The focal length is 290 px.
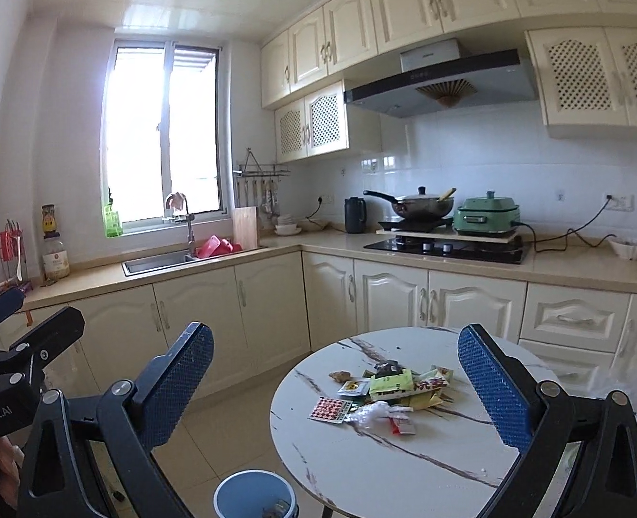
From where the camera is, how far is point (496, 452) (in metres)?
0.31

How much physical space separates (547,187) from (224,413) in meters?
2.04

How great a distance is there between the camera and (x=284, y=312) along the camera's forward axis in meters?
1.70

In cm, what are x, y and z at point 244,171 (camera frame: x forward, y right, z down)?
(206.3, -55.0, -63.8)

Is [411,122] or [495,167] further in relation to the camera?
[411,122]

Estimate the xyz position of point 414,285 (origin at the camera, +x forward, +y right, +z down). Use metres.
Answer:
(1.189, 0.402, 0.115)

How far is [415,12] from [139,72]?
187.3cm

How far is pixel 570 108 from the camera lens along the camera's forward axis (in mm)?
719

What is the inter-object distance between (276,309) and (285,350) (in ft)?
0.95

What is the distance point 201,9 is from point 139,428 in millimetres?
2241

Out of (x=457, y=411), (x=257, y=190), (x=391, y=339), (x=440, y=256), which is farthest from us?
(x=257, y=190)

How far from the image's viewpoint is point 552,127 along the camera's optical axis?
2.752ft

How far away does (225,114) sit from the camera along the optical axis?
196.0cm

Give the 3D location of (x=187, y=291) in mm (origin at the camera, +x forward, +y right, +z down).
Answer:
(1300, -621, 161)

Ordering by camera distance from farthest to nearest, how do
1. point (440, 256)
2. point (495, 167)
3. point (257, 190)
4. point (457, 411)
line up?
point (257, 190), point (495, 167), point (440, 256), point (457, 411)

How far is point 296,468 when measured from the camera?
35.2 cm

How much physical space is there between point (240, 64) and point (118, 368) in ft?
7.28

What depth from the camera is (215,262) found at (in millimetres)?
1384

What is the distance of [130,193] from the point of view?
1652 millimetres

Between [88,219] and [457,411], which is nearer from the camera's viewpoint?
[457,411]

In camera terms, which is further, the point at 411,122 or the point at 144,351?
the point at 411,122

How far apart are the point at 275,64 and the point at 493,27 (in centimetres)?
162.3

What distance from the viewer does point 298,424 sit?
17.68 inches
